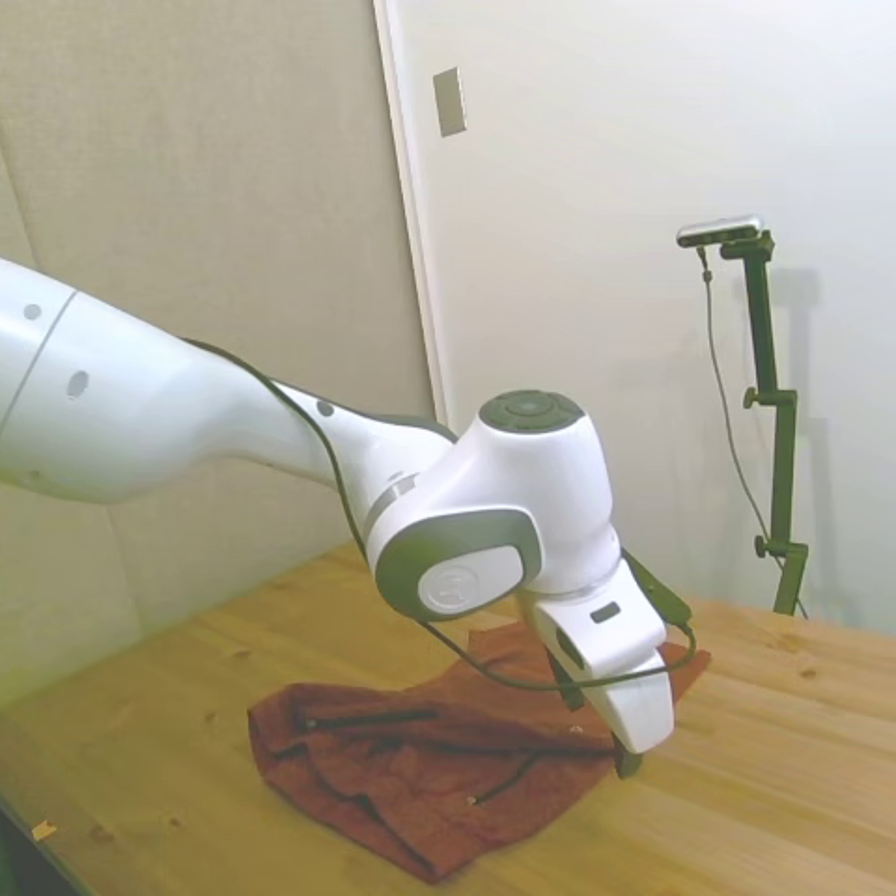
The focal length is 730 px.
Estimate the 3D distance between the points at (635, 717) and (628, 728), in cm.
1.0
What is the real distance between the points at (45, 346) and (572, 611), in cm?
35.5
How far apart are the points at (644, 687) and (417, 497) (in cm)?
20.5
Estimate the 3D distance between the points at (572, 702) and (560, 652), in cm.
11.1
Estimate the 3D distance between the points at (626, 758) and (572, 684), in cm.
9.4
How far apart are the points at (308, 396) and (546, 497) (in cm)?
18.7
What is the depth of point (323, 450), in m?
0.535
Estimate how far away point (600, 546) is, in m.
0.510
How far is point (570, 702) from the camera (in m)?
0.679
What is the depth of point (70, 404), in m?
0.351
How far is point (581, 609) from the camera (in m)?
0.512
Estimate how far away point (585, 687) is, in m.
0.571
